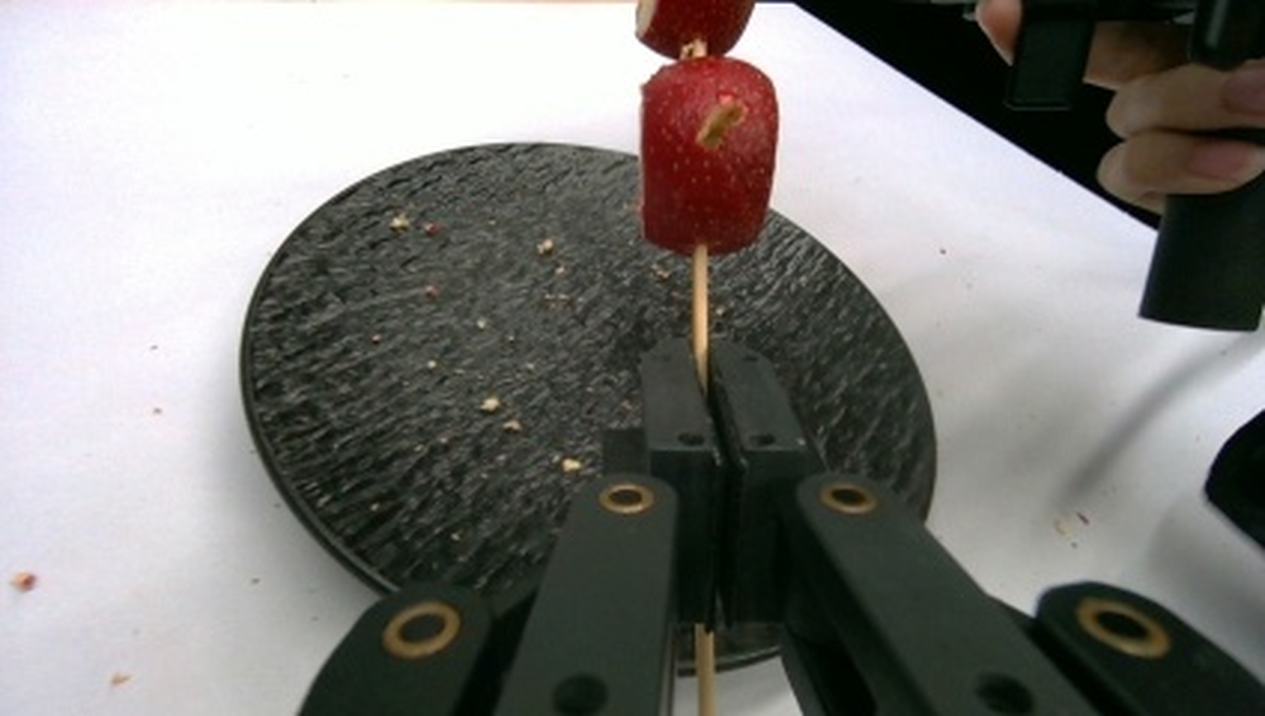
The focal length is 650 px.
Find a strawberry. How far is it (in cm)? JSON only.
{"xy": [708, 99], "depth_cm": 9.1}
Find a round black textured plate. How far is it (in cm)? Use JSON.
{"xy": [466, 296], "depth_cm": 21.3}
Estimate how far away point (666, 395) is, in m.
0.091
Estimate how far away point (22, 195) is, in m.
0.213
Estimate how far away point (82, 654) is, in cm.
13.2
